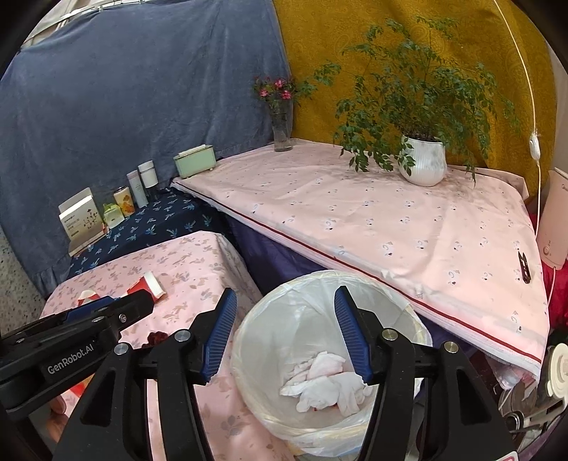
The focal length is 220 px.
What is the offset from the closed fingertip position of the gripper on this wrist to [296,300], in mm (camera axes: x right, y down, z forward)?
(17, 64, 219)

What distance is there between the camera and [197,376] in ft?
0.205

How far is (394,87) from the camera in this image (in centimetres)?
40.6

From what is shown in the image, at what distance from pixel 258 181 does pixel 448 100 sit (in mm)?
666

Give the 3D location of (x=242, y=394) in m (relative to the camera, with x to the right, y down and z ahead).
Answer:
(-0.049, 0.177, 0.199)

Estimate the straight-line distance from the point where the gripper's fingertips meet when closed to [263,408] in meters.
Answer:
0.154

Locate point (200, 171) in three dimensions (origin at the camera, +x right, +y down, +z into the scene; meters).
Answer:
(-0.394, -0.311, 0.928)

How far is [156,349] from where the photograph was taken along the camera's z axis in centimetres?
6.7

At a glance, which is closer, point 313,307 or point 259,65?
point 313,307

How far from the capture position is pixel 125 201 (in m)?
0.822

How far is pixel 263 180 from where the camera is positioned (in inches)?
28.12

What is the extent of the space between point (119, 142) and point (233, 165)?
59.6 centimetres

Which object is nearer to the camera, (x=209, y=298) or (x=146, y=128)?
(x=209, y=298)

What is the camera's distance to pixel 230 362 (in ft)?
0.763

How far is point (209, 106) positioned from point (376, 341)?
120.3 centimetres

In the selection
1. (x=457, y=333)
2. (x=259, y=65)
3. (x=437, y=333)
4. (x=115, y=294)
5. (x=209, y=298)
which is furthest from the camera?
(x=259, y=65)

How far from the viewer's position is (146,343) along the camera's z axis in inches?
10.86

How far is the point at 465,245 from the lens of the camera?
31.0cm

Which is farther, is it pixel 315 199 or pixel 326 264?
pixel 315 199

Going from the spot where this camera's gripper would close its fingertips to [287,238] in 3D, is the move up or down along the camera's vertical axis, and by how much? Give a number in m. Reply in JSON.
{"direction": "up", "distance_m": 0.037}

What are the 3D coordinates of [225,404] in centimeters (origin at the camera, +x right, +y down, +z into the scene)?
(-7.1, 19.5, 19.7)

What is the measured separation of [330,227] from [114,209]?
0.954m

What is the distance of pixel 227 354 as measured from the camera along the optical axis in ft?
0.850

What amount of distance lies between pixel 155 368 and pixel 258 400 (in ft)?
0.604

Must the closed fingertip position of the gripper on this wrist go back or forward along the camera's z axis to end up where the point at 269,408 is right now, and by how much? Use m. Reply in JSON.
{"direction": "forward", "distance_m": 0.058}

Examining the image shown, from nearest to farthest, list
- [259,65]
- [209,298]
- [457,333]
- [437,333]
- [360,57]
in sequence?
[457,333]
[437,333]
[209,298]
[360,57]
[259,65]

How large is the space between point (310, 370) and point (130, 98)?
1.236 metres
